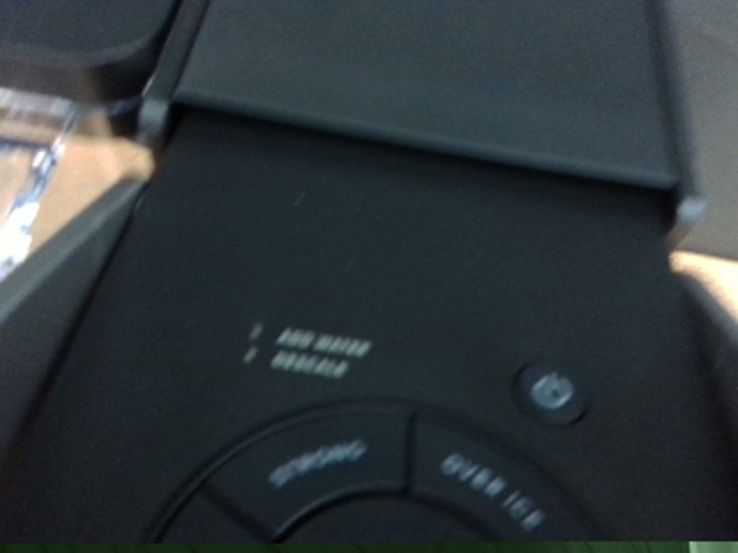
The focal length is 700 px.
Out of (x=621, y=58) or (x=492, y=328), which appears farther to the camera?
(x=621, y=58)

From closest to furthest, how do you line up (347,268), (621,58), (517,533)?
(517,533), (347,268), (621,58)

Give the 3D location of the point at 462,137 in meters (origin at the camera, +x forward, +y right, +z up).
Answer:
(0.145, 0.017, 0.028)

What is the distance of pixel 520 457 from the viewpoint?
0.360ft

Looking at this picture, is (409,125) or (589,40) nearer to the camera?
(409,125)

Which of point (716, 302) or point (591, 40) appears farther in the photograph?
point (591, 40)

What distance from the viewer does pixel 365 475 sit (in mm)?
105

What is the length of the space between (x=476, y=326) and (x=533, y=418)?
0.060 feet

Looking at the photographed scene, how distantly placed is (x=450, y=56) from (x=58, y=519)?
0.388 feet

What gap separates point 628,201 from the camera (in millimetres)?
144

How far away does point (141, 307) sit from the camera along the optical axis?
11.6 cm

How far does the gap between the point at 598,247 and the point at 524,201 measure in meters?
0.017

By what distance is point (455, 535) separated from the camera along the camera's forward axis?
10.2 centimetres

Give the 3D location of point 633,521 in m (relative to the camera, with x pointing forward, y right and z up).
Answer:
(0.107, 0.038, -0.037)

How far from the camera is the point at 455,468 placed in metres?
0.107

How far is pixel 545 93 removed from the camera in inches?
6.13

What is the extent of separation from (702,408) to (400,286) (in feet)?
0.180

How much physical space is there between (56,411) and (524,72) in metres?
0.116

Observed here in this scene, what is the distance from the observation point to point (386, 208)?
5.29 inches

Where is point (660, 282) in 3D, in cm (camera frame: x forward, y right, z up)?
(13.3, 5.2, -0.1)

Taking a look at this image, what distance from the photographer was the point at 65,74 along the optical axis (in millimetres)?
167

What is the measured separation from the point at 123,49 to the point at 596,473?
136 mm

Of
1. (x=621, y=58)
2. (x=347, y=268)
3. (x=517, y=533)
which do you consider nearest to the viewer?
(x=517, y=533)
